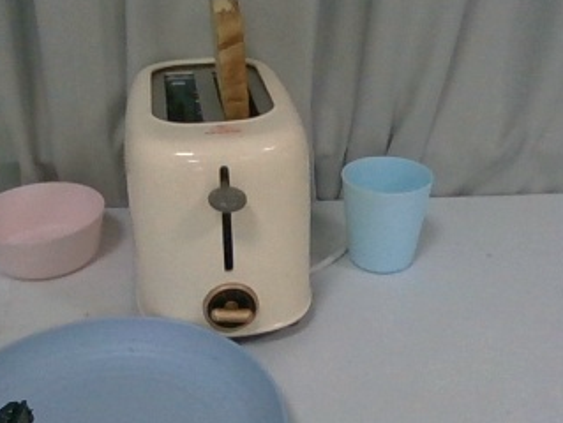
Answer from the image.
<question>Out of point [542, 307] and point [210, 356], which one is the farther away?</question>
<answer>Point [542, 307]</answer>
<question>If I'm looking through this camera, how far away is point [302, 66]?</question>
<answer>63.7 centimeters</answer>
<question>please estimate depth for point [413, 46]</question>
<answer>64.6 centimeters</answer>
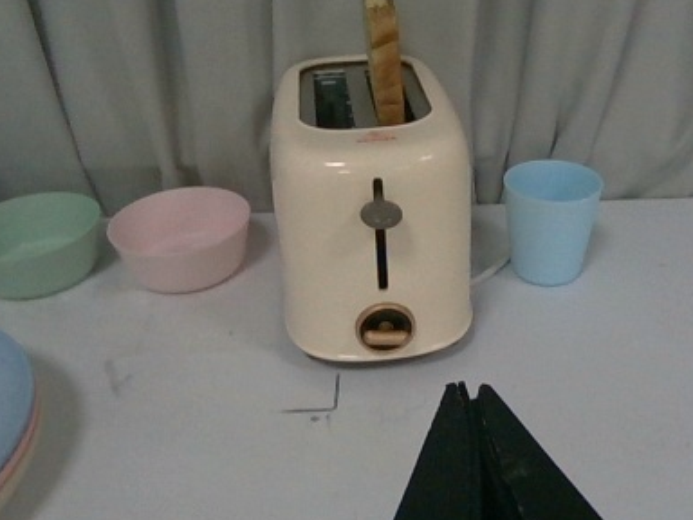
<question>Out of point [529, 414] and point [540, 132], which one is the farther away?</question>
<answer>Point [540, 132]</answer>
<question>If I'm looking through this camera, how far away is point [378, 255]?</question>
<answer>44.8 centimeters</answer>
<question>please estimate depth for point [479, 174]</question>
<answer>67.0 centimeters</answer>
